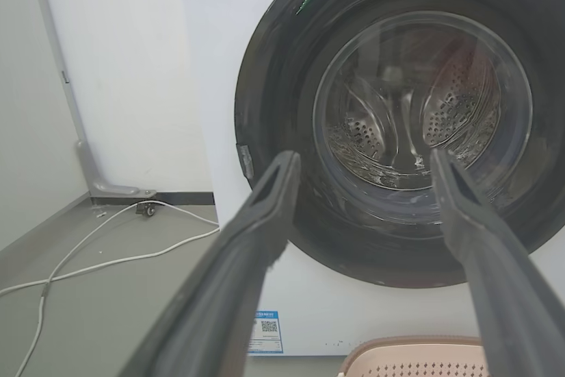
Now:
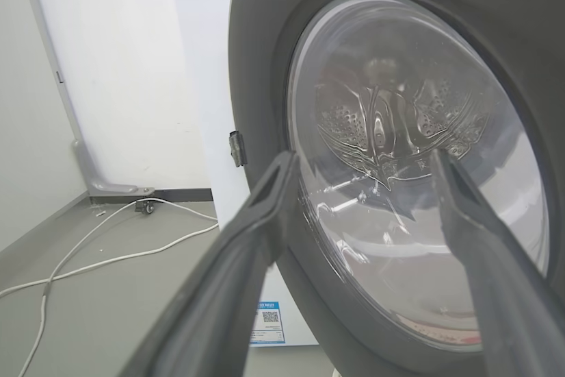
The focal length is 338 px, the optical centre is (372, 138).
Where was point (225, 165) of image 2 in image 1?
[228, 169]
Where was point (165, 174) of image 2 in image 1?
[167, 177]
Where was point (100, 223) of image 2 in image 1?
[101, 224]
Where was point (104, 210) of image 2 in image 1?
[105, 211]
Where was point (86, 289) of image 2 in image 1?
[85, 291]
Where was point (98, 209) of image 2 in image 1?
[99, 210]
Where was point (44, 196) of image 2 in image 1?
[46, 196]
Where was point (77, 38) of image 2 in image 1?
[85, 39]
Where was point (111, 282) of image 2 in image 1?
[110, 285]
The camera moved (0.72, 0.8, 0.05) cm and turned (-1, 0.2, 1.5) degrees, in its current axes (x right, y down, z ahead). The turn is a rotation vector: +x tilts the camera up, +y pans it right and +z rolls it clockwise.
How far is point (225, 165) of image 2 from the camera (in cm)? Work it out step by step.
In image 1: (228, 169)
Lens distortion: small
With the camera's turn undone = (228, 169) rotated by (1, -0.2, -1.5) degrees = (228, 167)
Disparity in x = 228 - 225 = 3 px, too small to triangulate
Depth by eye ≈ 49.2 cm
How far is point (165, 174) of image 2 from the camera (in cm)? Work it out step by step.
In image 1: (167, 177)
Lens distortion: small
With the camera's turn undone = (167, 177) rotated by (1, -0.2, -1.5) degrees = (167, 176)
Disparity in x = 167 - 165 = 2 px, too small to triangulate
Depth by eye ≈ 116.7 cm
